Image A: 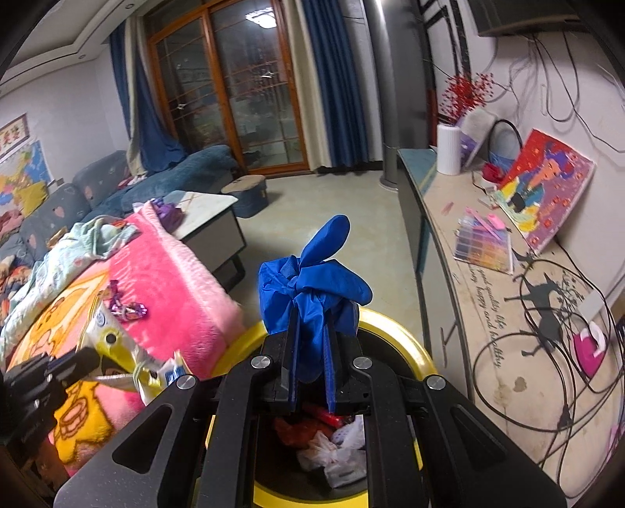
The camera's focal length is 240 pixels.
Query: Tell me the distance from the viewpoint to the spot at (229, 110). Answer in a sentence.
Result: The distance from the camera to the spot at (229, 110) is 2063 mm.
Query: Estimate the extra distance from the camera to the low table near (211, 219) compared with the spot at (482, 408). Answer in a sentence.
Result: The depth gap between the spot at (482, 408) and the farther low table near (211, 219) is 688 mm.
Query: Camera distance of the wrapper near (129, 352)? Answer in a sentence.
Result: In camera coordinates, the wrapper near (129, 352) has a depth of 121 mm.
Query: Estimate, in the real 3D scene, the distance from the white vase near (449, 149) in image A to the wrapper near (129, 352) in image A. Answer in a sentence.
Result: The direct distance between the white vase near (449, 149) in image A and the wrapper near (129, 352) in image A works out to 1010 mm.
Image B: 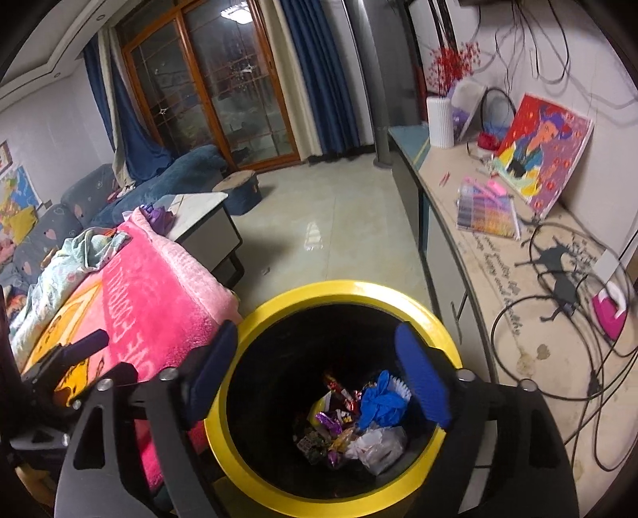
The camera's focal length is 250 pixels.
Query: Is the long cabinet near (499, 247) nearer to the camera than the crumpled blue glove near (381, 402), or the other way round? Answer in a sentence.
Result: Between the crumpled blue glove near (381, 402) and the long cabinet near (499, 247), the lens is nearest to the crumpled blue glove.
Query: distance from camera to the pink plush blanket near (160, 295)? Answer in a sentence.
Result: The camera depth at the pink plush blanket near (160, 295) is 302 mm.
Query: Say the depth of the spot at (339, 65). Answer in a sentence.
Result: The depth of the spot at (339, 65) is 1433 mm.
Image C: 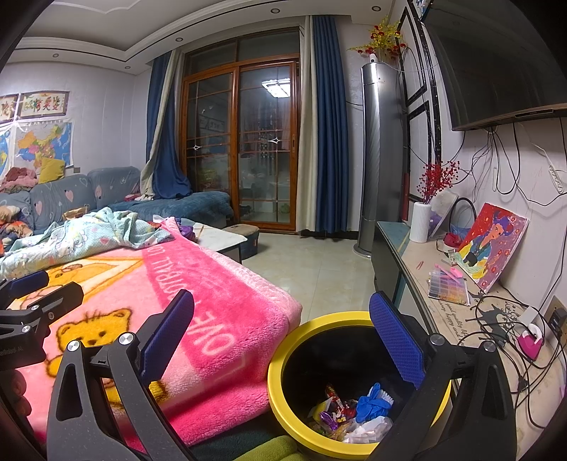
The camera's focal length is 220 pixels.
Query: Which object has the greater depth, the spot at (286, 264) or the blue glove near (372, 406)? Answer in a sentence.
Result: Depth comparison of the spot at (286, 264) and the blue glove near (372, 406): the farther is the spot at (286, 264).
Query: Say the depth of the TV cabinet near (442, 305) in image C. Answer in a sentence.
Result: The distance between the lens and the TV cabinet near (442, 305) in image C is 459 mm.
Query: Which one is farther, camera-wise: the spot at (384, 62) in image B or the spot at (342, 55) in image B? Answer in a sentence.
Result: Of the pair the spot at (384, 62) in image B and the spot at (342, 55) in image B, the one farther out is the spot at (342, 55) in image B.
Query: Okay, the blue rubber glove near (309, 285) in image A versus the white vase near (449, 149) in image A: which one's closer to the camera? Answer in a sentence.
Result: In the depth comparison of the blue rubber glove near (309, 285) in image A and the white vase near (449, 149) in image A, the closer one is the blue rubber glove.
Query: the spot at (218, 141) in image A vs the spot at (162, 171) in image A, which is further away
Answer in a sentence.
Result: Comparing how far the spot at (218, 141) in image A and the spot at (162, 171) in image A are from the camera, the farther is the spot at (218, 141) in image A.
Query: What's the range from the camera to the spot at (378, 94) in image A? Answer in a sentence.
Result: The range from the camera to the spot at (378, 94) in image A is 1379 mm.
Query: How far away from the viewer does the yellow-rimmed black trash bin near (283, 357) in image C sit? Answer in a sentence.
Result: The distance between the lens and the yellow-rimmed black trash bin near (283, 357) in image C is 282 mm.
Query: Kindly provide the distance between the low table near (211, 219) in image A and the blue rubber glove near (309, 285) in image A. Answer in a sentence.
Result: A straight line from the low table near (211, 219) in image A to the blue rubber glove near (309, 285) in image A would be 896 mm long.
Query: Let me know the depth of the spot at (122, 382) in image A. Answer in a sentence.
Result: From where the picture was taken, the spot at (122, 382) in image A is about 106 mm away.
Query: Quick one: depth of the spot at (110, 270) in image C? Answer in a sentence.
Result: The spot at (110, 270) in image C appears at a camera distance of 400 mm.
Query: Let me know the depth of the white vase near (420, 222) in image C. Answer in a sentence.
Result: Relative to the camera, the white vase near (420, 222) in image C sits at a depth of 924 mm.
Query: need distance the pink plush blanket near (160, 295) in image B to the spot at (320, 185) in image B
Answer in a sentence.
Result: The 3D distance between the pink plush blanket near (160, 295) in image B and the spot at (320, 185) in image B comes to 1592 mm.
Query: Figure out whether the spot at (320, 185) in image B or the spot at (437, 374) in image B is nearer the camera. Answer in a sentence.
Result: Depth-wise, of the spot at (437, 374) in image B and the spot at (320, 185) in image B, the nearer is the spot at (437, 374) in image B.
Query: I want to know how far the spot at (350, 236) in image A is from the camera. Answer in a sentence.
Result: The range from the camera to the spot at (350, 236) in image A is 1346 mm.
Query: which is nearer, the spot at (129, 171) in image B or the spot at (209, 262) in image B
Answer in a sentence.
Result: Of the spot at (129, 171) in image B and the spot at (209, 262) in image B, the one in front from the camera's view is the spot at (209, 262) in image B.
